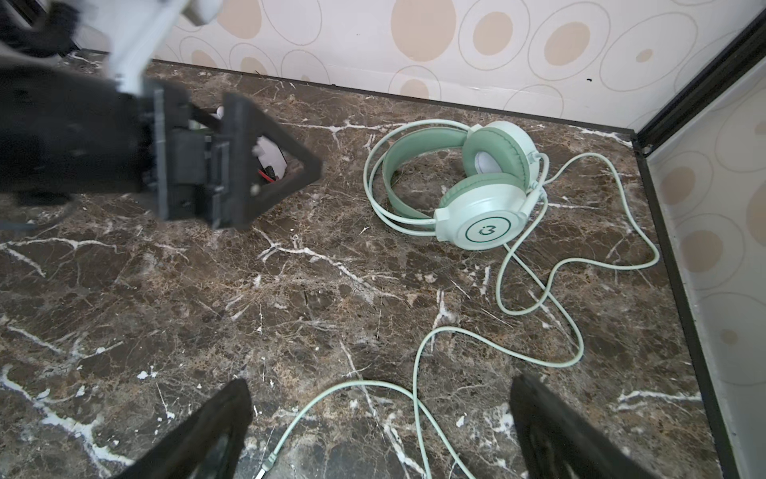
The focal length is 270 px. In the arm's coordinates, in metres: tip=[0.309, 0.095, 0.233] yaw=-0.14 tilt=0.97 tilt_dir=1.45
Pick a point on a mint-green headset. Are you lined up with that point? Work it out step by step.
Mint-green headset: at (482, 225)
Where the gripper would land if lowered straight down: (383, 393)
Gap right in the image ~ 0.115 m
Gap up in the image ~ 0.157 m
Image right, in the arm's axes = (cos(yaw), sin(yaw)) = (cos(-0.14), sin(-0.14)) = (0.990, -0.140)
Image up, in the arm's axes = (-sin(yaw), cos(yaw)) = (0.140, 0.990)
Move = gap right * image right + gap up * image up = 0.115 * (0.990, -0.140) + 0.157 * (0.140, 0.990) = (0.136, 0.139) m
New position = tip + move = (0.309, 0.095) + (0.136, 0.139) = (0.445, 0.234) m
Distance to move = sqrt(0.136**2 + 0.139**2) = 0.194 m
Lined up (within 0.02 m)? 0.194 >= 0.02, so no
